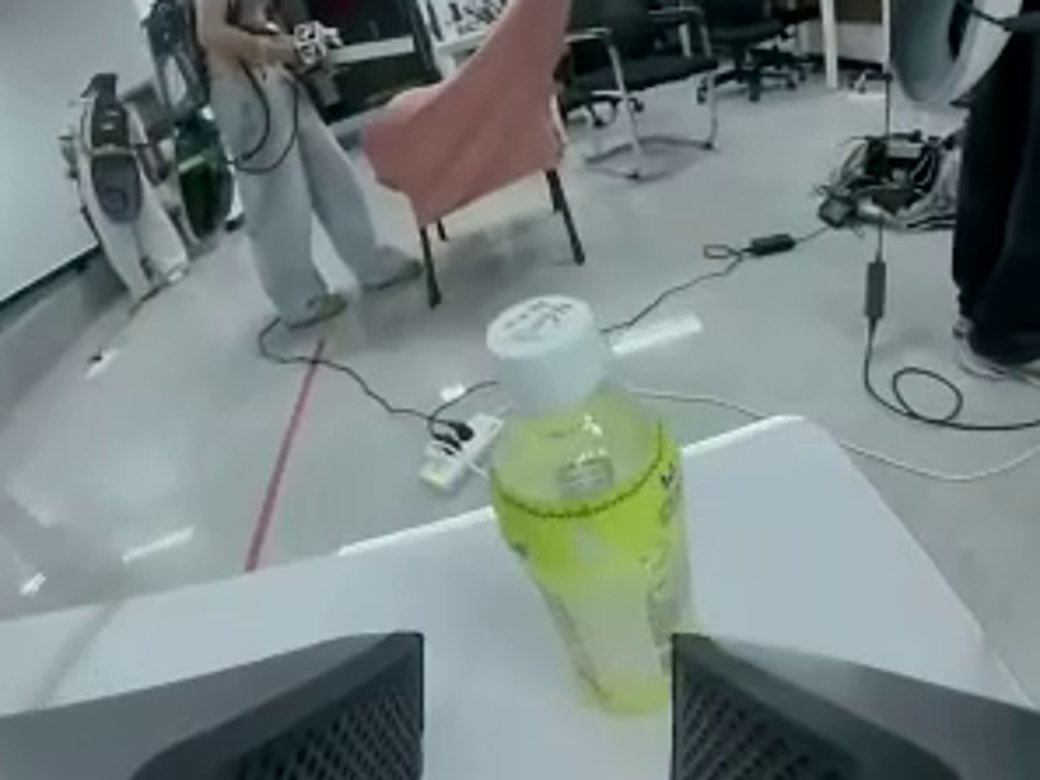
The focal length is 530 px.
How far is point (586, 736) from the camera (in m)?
0.241
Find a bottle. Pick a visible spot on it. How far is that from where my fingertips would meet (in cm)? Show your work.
Where the fingertips would meet: at (510, 628), depth: about 10.7 cm
Bottle: at (586, 480), depth: about 14.3 cm
Ahead = object depth - fingertip depth = 14.3 - 10.7 = 3.6 cm
Right of the fingertips: about 1.9 cm
Down from the fingertips: about -2.5 cm
Total distance = sqrt(ahead^2 + right^2 + down^2) = sqrt(3.6^2 + 1.9^2 + (-2.5)^2) = 4.8 cm
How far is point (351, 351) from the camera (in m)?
1.556
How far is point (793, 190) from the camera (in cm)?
172.3
